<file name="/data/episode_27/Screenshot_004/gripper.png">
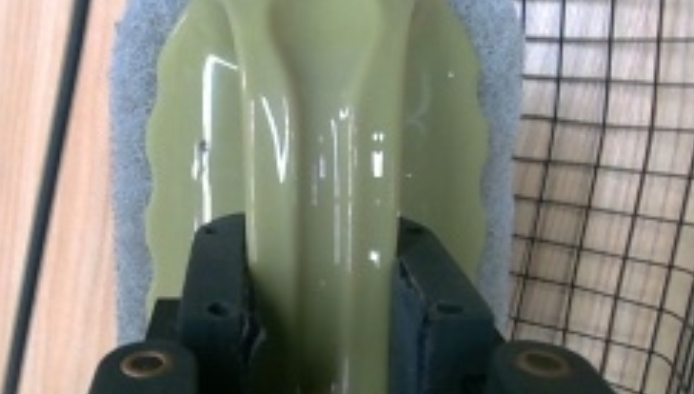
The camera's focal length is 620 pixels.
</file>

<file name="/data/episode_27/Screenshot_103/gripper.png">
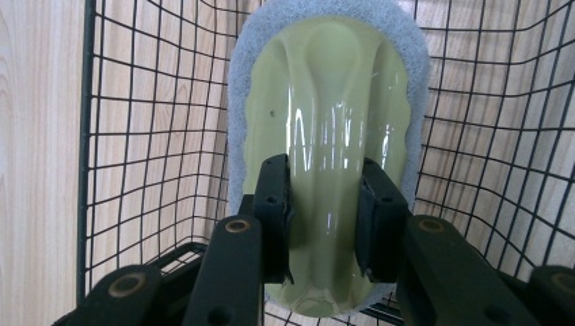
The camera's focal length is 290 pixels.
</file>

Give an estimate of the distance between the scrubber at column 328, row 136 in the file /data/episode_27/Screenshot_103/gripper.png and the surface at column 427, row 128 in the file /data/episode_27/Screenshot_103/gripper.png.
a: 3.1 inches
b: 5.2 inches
a
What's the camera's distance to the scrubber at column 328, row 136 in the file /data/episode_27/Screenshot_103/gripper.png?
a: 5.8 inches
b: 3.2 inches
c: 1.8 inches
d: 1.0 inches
b
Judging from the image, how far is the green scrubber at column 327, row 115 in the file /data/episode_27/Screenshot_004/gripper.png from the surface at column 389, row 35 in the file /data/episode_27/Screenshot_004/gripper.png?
0.5 inches
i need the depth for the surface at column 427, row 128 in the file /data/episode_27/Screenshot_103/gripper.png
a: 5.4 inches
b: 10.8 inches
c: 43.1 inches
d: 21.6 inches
a
